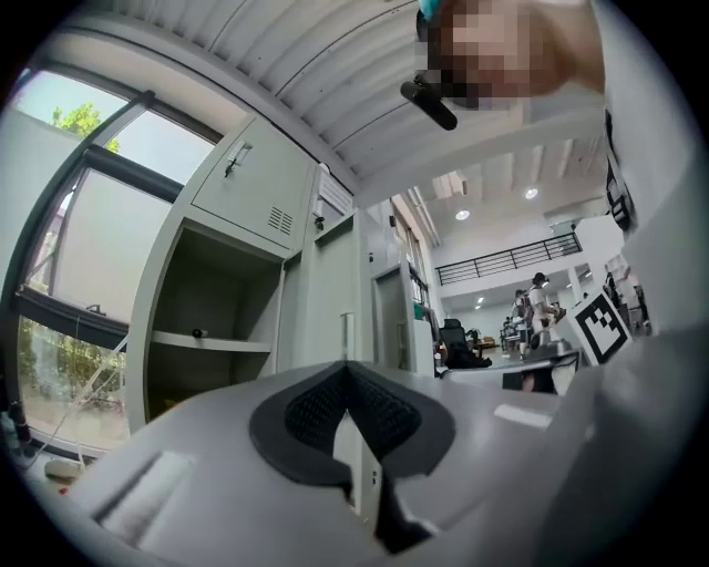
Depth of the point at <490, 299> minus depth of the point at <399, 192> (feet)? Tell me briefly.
By about 9.4 ft.

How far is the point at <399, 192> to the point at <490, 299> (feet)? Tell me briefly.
Best guess: 16.9 ft.

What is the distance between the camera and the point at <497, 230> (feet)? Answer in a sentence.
I'd say 14.8 ft.

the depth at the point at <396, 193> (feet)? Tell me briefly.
Roughly 5.5 ft from the viewpoint.

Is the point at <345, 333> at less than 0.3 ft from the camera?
No

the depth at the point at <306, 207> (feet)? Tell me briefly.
1.6 ft or so.

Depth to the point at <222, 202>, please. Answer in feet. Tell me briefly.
About 0.9 ft from the camera.

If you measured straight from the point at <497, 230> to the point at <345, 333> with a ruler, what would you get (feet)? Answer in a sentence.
They're about 22.4 ft apart.

